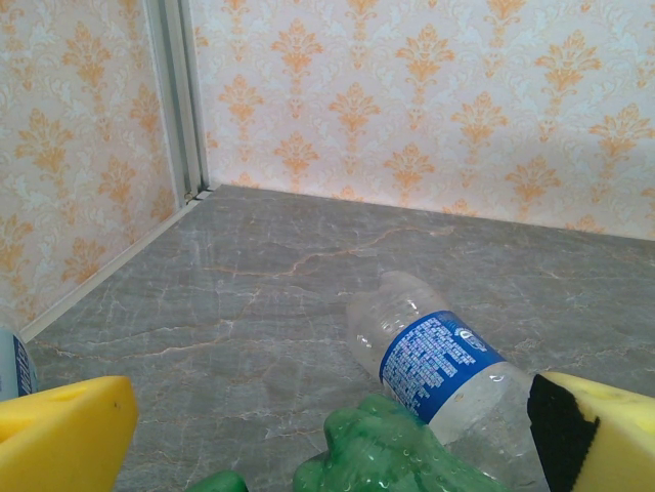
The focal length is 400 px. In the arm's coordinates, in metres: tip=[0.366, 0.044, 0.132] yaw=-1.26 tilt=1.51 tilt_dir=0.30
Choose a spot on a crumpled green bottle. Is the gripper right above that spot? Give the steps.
Crumpled green bottle: pixel (394, 456)
Where the gripper would land: below the image
Gap right in the image ≈ 0.029 m
Gap up in the image ≈ 0.029 m
Image right, in the arm's axes = (cos(yaw), sin(yaw)) = (cos(-1.26), sin(-1.26)) = (0.306, -0.952)
Image up, in the arm's axes = (-sin(yaw), cos(yaw)) = (0.952, 0.306)
Move = gap right × image right + gap up × image up = 0.029 × (0.306, -0.952) + 0.029 × (0.952, 0.306) = (0.036, -0.019) m
New position = tip + move = (0.366, 0.044) + (0.036, -0.019) = (0.402, 0.025) m
Length of the move = √(0.036² + (-0.019)²) = 0.041 m
Lined up (within 0.02 m)? 0.041 ≥ 0.02, so no
